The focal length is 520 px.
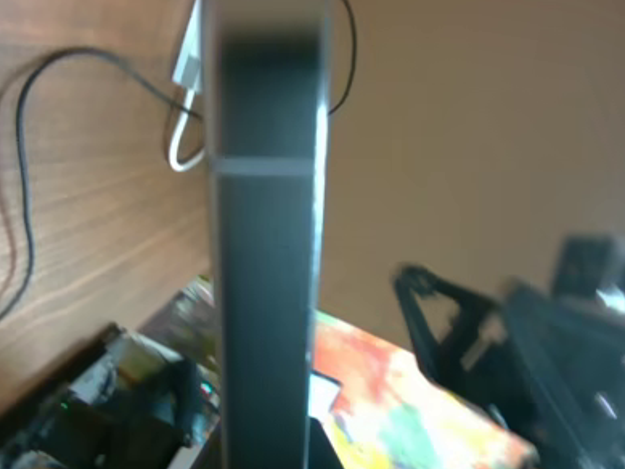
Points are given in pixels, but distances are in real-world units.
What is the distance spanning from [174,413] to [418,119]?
4.190 ft

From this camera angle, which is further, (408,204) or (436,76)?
(408,204)

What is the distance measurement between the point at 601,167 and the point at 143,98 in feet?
2.27

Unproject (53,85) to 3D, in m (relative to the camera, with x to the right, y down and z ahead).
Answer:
(-0.172, -0.099, 0.337)

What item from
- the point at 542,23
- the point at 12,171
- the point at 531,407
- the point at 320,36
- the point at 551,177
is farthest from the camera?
the point at 551,177

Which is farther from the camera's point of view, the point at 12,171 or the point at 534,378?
the point at 12,171

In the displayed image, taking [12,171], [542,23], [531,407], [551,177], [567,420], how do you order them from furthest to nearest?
1. [551,177]
2. [542,23]
3. [12,171]
4. [531,407]
5. [567,420]

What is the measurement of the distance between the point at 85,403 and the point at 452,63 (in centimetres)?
69.4

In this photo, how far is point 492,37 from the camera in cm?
80.0

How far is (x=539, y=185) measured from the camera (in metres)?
0.85

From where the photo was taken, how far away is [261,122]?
0.04 m

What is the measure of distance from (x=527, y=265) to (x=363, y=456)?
2.29 m

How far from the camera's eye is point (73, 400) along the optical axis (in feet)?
1.71

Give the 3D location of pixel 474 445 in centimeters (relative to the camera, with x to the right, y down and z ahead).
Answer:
(83.9, 110.1, 271.8)

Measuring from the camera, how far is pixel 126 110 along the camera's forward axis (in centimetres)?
43.9

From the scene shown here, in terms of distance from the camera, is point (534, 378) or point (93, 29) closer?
point (534, 378)

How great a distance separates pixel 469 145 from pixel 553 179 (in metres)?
0.14

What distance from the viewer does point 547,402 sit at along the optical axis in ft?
0.76

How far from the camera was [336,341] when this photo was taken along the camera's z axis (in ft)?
8.78

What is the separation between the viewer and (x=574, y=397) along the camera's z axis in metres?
0.24

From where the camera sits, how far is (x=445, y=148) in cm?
85.8

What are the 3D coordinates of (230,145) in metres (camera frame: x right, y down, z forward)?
(-0.007, -0.008, 0.046)

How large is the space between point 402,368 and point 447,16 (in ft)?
6.96
